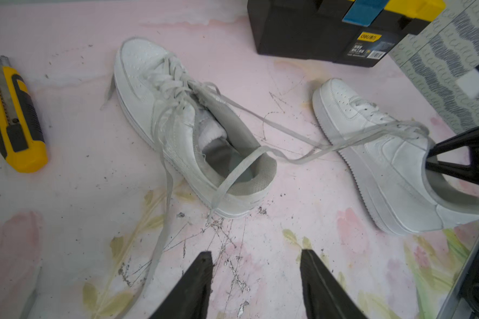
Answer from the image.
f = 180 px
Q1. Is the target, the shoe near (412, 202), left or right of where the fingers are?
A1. In this image, the shoe near (412, 202) sits on the gripper's right.

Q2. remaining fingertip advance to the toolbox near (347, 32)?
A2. The along-axis distance from the fingertips to the toolbox near (347, 32) works out to 14.6 inches.

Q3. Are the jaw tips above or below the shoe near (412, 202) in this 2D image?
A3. The jaw tips appear below the shoe near (412, 202) in the 2D image.

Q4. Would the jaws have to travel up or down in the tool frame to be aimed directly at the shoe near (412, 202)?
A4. For pointing at the shoe near (412, 202), the required vertical shift in the gripper's own frame is down.

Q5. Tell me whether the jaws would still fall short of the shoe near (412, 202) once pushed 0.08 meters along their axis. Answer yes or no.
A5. yes

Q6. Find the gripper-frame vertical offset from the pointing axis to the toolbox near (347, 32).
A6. The up/down move of the end effector in its own frame that lines it up with the toolbox near (347, 32) is 5.3 inches up.

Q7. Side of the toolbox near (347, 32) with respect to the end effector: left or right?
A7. In this image, the toolbox near (347, 32) sits on the gripper's right.

